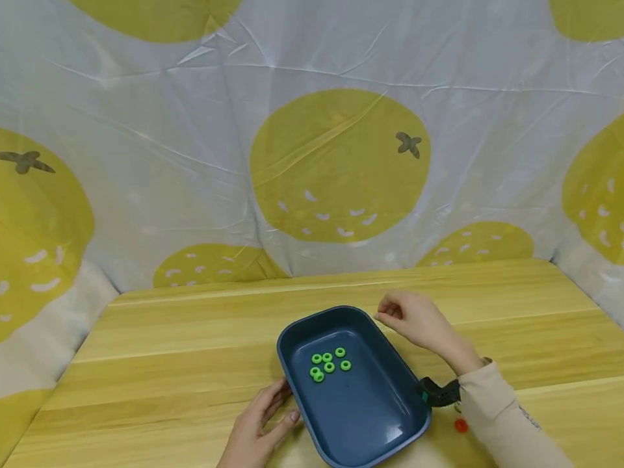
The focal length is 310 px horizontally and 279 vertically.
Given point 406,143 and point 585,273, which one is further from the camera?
point 585,273

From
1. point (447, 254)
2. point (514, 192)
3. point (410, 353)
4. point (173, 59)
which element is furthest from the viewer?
point (447, 254)

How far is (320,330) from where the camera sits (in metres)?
0.540

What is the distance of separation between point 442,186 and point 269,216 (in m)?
0.341

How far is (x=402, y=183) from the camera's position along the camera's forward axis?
0.570m

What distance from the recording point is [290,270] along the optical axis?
0.705 metres

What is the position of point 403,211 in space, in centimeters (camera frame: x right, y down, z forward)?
(18.8, -5.0, 61.1)

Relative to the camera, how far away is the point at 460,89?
46.5 centimetres

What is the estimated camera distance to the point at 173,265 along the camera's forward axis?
0.666m

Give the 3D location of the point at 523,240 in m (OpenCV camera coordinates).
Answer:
(0.498, 0.018, 0.673)

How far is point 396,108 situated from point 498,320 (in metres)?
0.447

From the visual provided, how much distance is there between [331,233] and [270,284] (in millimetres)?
197

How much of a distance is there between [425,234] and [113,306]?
660 mm

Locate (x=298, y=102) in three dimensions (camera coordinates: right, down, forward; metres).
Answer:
(-0.019, -0.214, 0.456)

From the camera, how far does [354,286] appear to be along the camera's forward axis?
66.3 cm

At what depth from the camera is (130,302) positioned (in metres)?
0.668

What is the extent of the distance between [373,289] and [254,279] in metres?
0.269

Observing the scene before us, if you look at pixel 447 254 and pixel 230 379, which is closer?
pixel 230 379

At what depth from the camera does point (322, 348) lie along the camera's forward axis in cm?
53.3

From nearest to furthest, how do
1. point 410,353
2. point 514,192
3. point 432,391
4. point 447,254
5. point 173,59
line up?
point 432,391 → point 173,59 → point 410,353 → point 514,192 → point 447,254

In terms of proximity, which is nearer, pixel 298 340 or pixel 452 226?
pixel 298 340

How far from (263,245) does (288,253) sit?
0.055m

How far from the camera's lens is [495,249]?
69.0 centimetres
